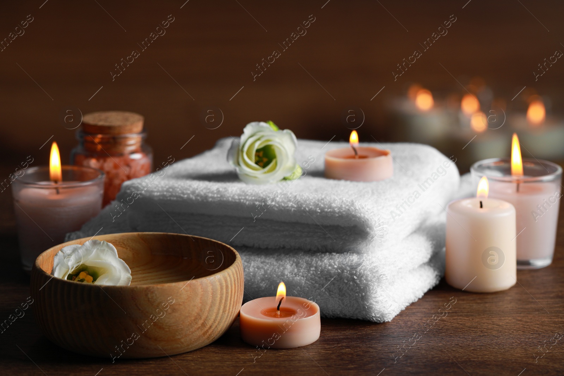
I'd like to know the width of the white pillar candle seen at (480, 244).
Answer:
3.9 centimetres
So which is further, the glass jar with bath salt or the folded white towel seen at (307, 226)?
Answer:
the glass jar with bath salt
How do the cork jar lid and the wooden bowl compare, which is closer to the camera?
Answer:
the wooden bowl
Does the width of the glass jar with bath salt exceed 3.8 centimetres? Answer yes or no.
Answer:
yes
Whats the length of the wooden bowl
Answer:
9.9 centimetres
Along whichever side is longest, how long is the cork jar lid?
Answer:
4.1 centimetres
